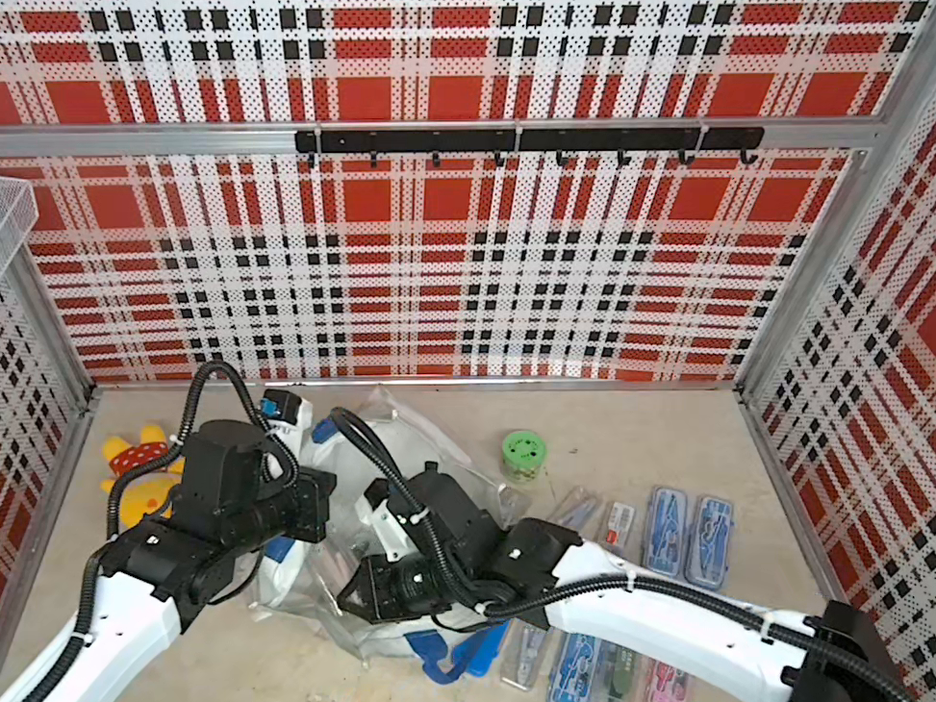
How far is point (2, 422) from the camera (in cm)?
104.5
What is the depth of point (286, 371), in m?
1.275
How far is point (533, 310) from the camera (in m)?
1.187
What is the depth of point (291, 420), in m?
0.679
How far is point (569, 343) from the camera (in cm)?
124.3
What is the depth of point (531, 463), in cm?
108.2
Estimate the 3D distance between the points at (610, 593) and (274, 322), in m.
0.819
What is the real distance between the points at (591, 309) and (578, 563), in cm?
72.1
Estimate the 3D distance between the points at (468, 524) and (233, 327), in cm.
72.8
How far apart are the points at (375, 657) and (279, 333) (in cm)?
66.4
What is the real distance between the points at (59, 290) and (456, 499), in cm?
82.4
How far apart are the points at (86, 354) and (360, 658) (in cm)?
80.3
